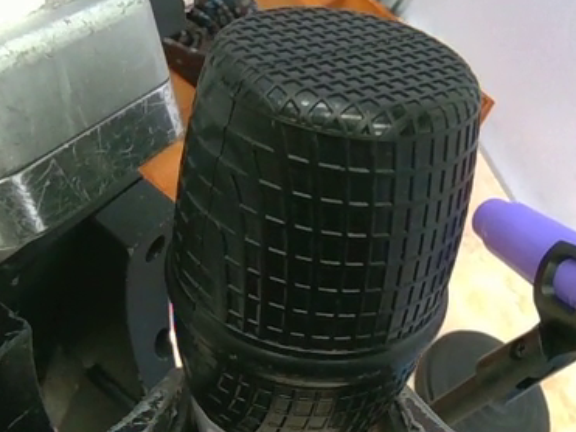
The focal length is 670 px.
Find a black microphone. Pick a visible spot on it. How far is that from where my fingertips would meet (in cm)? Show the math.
Where the fingertips would meet: pixel (289, 388), depth: about 14.9 cm
Black microphone: pixel (328, 165), depth: about 8.0 cm
Ahead = object depth - fingertip depth = 8.0 - 14.9 = -6.9 cm
Right of the fingertips: about 0.6 cm
Down from the fingertips: about -3.6 cm
Straight-line distance = sqrt(ahead^2 + right^2 + down^2) = sqrt((-6.9)^2 + 0.6^2 + (-3.6)^2) = 7.8 cm
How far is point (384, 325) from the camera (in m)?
0.10
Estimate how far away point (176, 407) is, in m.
0.12
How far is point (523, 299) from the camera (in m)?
0.58
